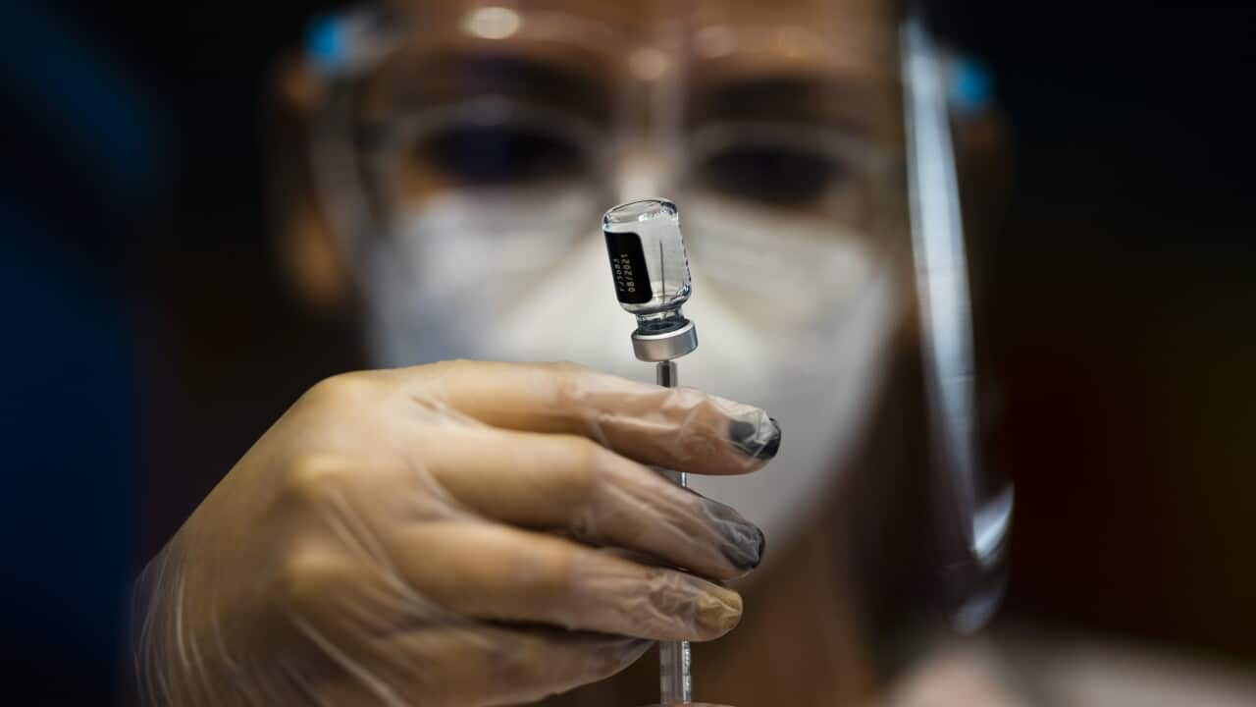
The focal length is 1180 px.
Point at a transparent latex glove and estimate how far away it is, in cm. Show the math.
Pixel: (451, 542)
Edge pixels: (139, 613), (772, 452)
Apparent span = √((772 - 139)² + (613 - 452)²) = 653 px
Physical span ≈ 14.5 cm
Depth = focal length · physical span / apparent span = 1180 · 14.5 / 653 = 26.2 cm
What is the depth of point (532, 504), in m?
0.261
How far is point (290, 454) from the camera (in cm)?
26.3
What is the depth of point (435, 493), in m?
0.260
